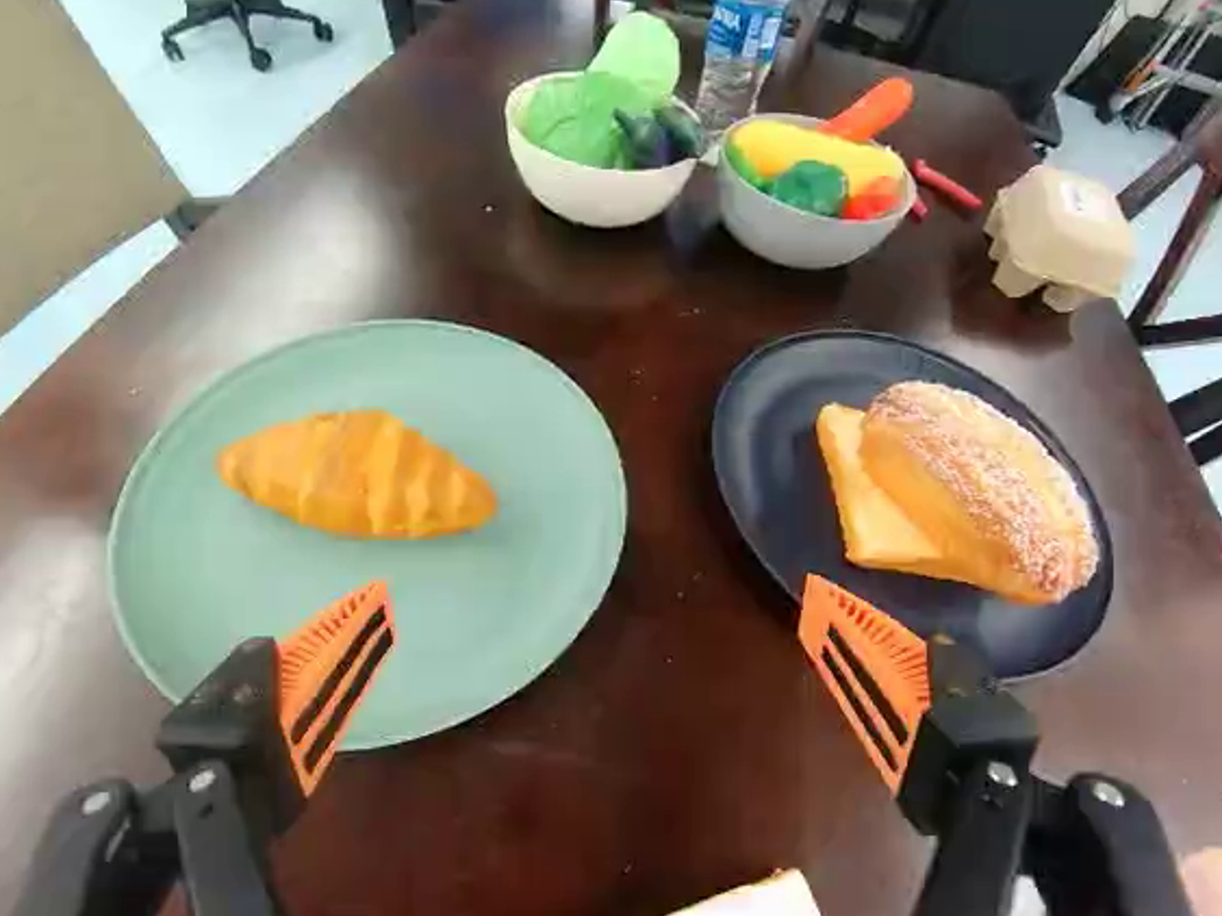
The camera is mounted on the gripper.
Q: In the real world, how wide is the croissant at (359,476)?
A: approximately 2.6 in
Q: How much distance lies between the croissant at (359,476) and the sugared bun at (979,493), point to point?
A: approximately 12.0 in
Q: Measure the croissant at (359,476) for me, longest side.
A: approximately 5.2 in
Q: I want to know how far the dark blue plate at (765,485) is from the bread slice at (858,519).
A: approximately 2.2 in
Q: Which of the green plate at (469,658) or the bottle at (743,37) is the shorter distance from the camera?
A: the green plate
